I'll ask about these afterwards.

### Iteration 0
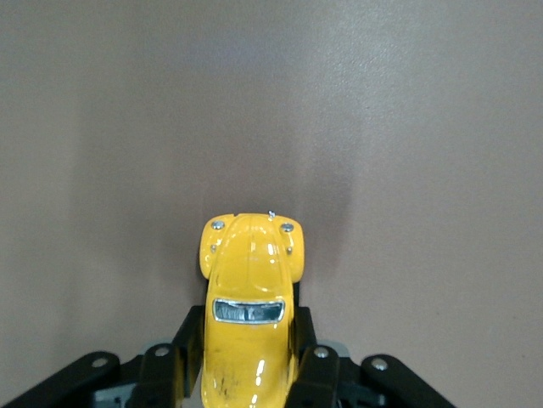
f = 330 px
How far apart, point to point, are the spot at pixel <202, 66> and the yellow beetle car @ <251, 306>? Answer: 11.5 cm.
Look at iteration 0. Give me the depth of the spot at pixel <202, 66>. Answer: 15.9 cm.
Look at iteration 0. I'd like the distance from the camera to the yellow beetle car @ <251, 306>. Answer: 13.2 cm.

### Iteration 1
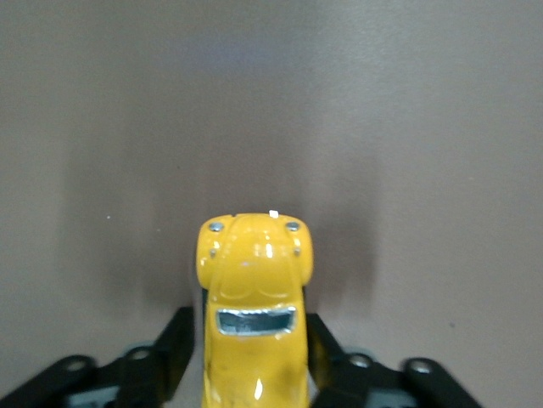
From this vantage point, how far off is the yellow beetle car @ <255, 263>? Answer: 11.4 cm.
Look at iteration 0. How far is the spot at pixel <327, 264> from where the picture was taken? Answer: 16.7 cm.
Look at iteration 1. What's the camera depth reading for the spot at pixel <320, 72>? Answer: 14.7 cm.
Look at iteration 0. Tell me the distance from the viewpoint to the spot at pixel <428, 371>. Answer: 17.2 cm.
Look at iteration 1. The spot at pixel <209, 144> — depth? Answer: 14.8 cm.
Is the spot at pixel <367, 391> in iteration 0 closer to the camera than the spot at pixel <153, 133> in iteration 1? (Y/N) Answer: Y.
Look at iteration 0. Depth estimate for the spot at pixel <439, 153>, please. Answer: 16.5 cm.
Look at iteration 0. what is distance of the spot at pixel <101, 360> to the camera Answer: 10.8 cm.
